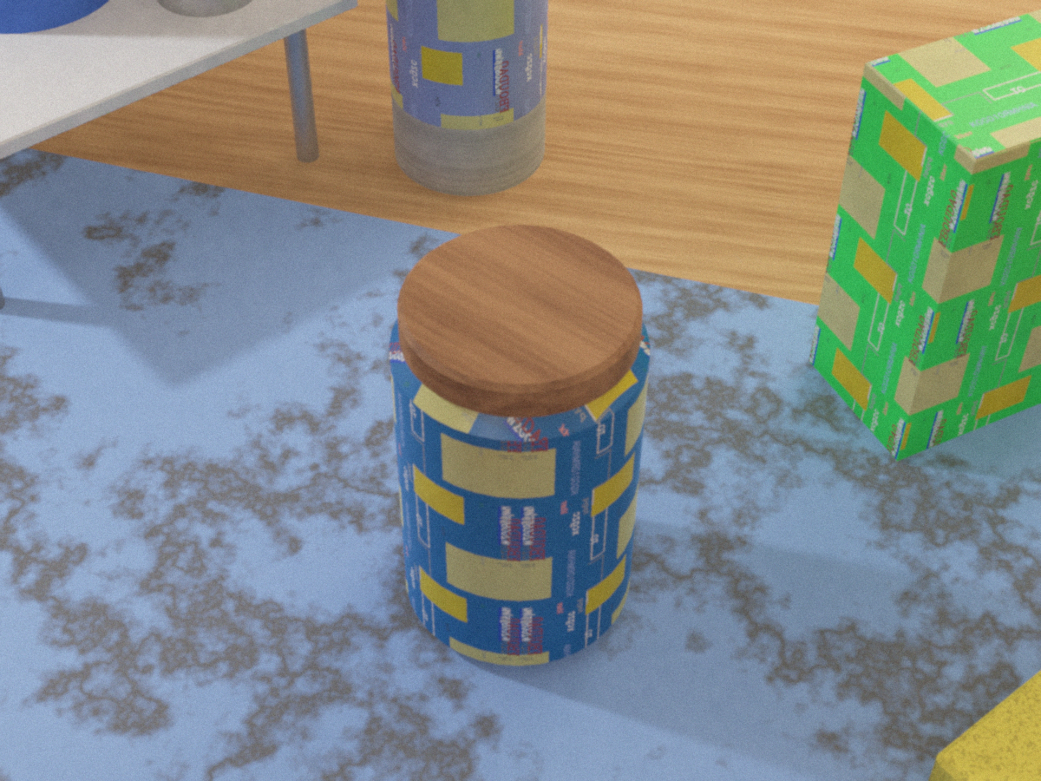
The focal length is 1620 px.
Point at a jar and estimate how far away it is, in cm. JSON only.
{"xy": [519, 440], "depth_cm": 50.7}
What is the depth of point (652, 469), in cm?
67.0
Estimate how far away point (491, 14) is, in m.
0.722
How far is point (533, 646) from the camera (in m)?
0.587
